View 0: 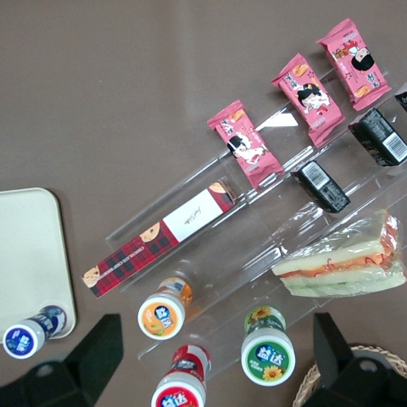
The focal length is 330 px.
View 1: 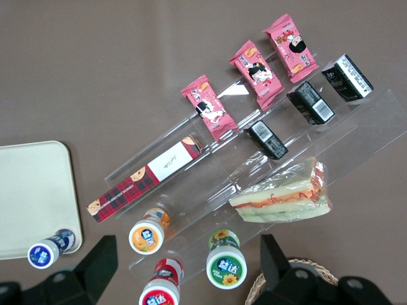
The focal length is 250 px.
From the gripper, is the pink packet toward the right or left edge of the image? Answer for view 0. Right.
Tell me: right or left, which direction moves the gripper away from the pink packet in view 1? Left.
